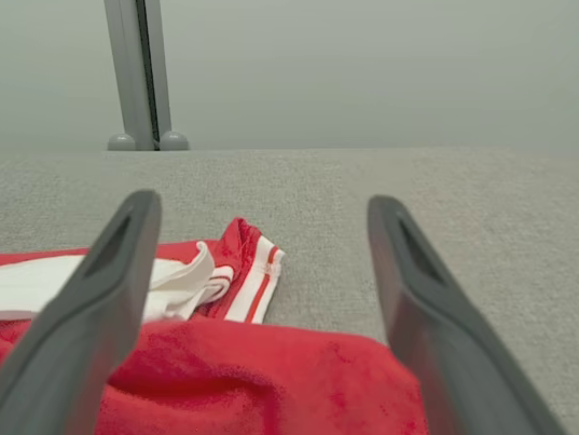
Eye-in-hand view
Operator: Depth reading at point <76, 92>?
1) 674 millimetres
2) 1068 millimetres
3) 425 millimetres
Robot: 1
Operator: I'd like to know how much farther point <547, 231> is than point <102, 283> from where the camera is.
1) 253 millimetres
2) 166 millimetres
3) 588 millimetres
4) 386 millimetres
Robot: 1
Operator: How far does the camera sit from point <257, 55>?
1) 1381 millimetres
2) 2865 millimetres
3) 5940 millimetres
4) 666 millimetres
Robot: 4
Operator: Point <481, 130> — depth?
1) 732 millimetres
2) 1128 millimetres
3) 475 millimetres
Robot: 1
Operator: I want to know how far point <297, 86> is from the camera.
1) 1235 millimetres
2) 692 millimetres
Robot: 2
